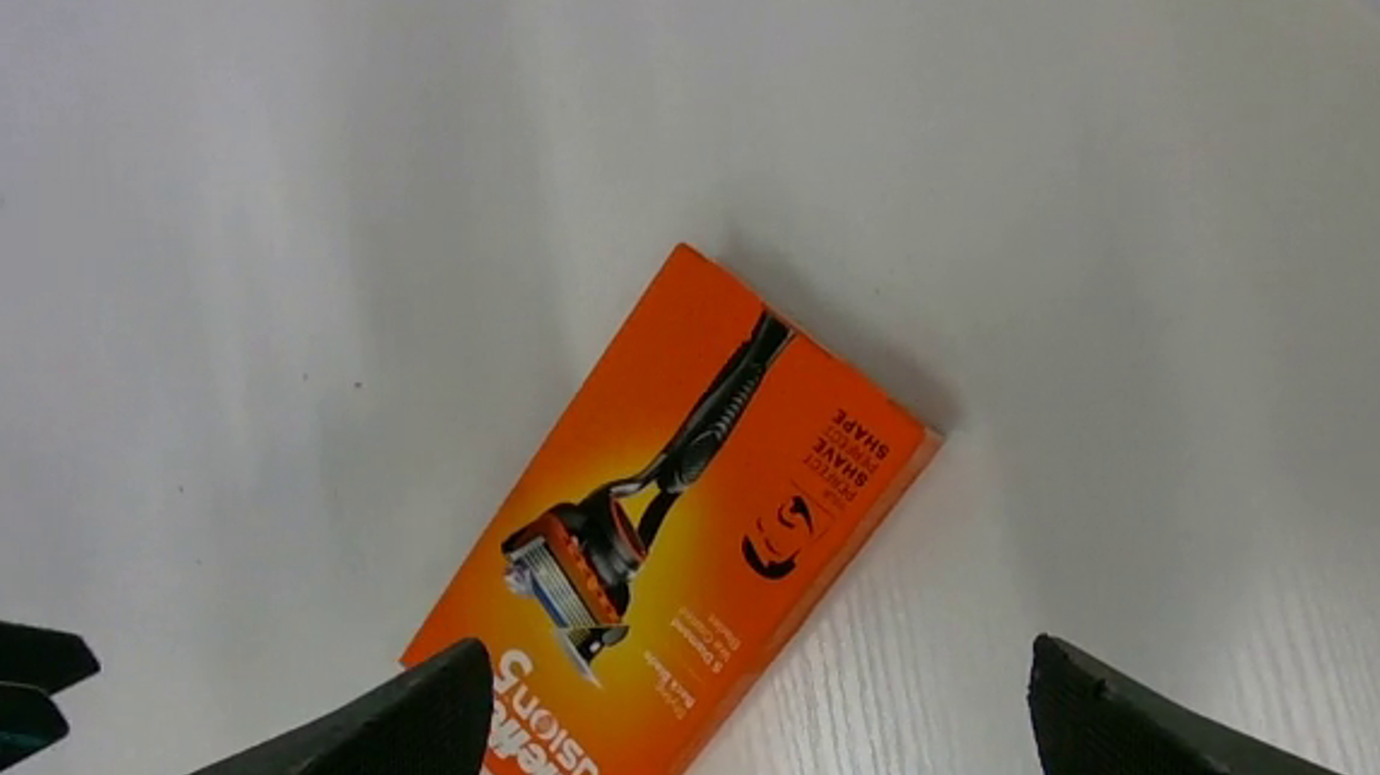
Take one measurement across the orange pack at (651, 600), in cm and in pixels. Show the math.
Physical span ≈ 10.2 cm
Edges: (513, 492), (754, 681)
Apparent span = √((754 − 513)² + (681 − 492)²) = 306 px
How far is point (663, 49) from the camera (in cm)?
32.1
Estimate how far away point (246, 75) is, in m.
0.403
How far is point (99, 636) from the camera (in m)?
0.431
